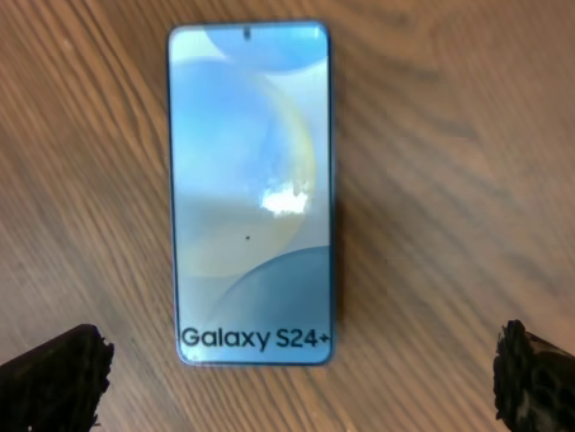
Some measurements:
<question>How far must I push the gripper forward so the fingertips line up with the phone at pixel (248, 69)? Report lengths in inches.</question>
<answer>Roughly 4.8 in.</answer>
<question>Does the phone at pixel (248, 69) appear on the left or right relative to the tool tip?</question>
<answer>Left.</answer>
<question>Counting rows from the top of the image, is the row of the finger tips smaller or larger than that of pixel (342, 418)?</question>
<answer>Smaller.</answer>
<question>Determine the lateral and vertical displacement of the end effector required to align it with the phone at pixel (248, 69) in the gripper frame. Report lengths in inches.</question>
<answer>1.0 in left; 1.8 in up.</answer>
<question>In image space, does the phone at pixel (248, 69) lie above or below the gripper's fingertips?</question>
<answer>Above.</answer>
